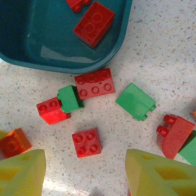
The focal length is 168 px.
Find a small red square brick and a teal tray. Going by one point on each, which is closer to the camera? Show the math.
Small red square brick: pixel (87, 142), depth ≈ 21.5 cm
Teal tray: pixel (123, 33), depth ≈ 16.2 cm
Compare the depths: 16.2 < 21.5
Answer: teal tray
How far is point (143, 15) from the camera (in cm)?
22.2
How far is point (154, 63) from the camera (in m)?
0.22
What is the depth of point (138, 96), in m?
0.20
